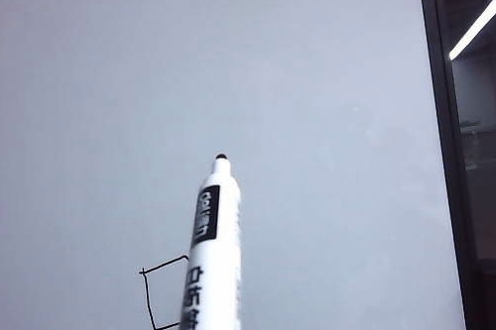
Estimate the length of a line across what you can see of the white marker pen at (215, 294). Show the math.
Real size ≈ 1.3 cm
Edges: (184, 292), (237, 297)
Size in pixels = sqrt((237 - 184)^2 + (297 - 292)^2) = 53 px
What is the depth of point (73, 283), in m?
0.465
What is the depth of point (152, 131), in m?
0.446
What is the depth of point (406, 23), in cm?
39.1
